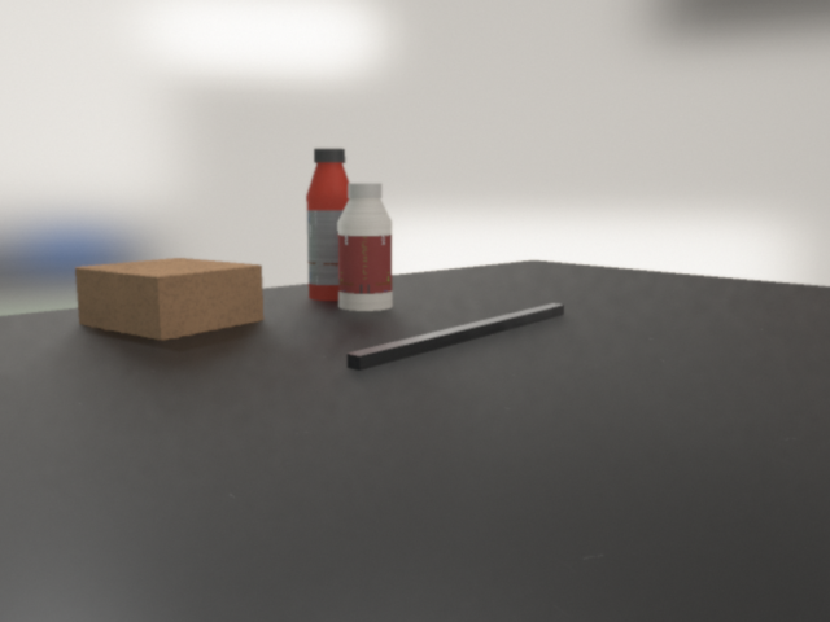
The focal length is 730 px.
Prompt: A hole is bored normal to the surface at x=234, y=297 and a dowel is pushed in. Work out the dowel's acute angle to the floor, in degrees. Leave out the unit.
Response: 0

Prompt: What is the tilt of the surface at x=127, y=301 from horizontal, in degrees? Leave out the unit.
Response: 90

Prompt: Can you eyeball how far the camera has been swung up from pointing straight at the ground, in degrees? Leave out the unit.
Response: 80

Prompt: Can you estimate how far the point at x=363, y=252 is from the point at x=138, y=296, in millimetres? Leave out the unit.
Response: 194

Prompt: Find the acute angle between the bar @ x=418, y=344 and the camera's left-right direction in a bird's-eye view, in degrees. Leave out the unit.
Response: 50

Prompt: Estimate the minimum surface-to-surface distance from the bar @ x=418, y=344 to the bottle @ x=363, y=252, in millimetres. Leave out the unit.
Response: 125

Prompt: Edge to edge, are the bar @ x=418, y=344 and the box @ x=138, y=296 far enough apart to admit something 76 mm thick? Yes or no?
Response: yes

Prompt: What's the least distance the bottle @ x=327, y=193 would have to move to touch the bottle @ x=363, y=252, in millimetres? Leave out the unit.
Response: 21

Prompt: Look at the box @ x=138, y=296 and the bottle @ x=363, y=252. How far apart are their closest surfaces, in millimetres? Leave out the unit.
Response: 83

